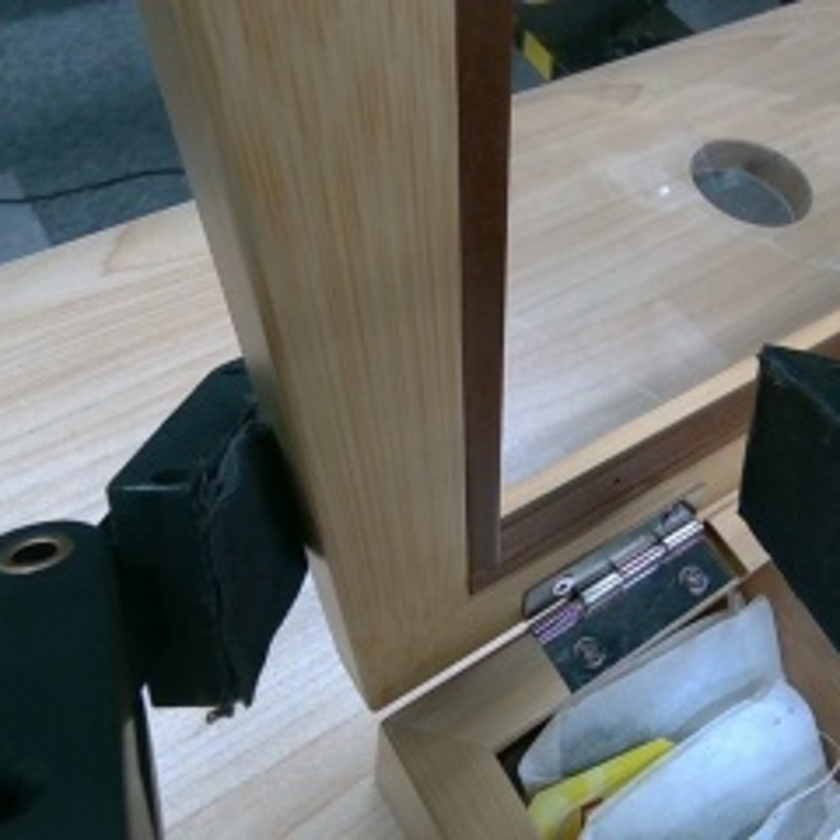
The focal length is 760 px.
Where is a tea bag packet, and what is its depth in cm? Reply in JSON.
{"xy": [663, 694], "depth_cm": 14.2}
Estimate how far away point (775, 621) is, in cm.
14.7
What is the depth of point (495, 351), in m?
0.077
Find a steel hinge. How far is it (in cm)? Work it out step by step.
Pixel: (600, 607)
Edge pixels: (597, 550), (654, 634)
Span in pixels = √((654 - 597)² + (634 - 550)²) = 102 px
Real span ≈ 1.7 cm
Depth = focal length · real span / span in pixels = 760 · 1.7 / 102 = 12.7 cm
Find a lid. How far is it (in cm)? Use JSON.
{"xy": [792, 180], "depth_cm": 30.9}
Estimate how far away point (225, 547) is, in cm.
7.3
